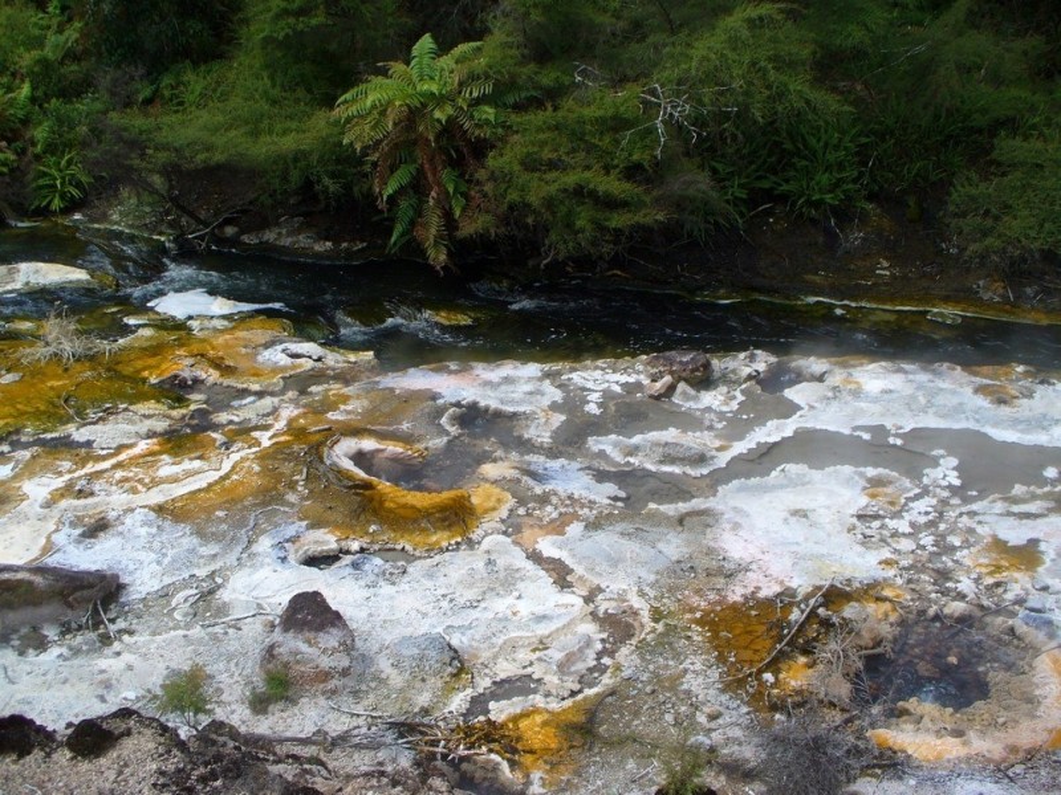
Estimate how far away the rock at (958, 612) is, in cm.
532.2
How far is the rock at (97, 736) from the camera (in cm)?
453.5
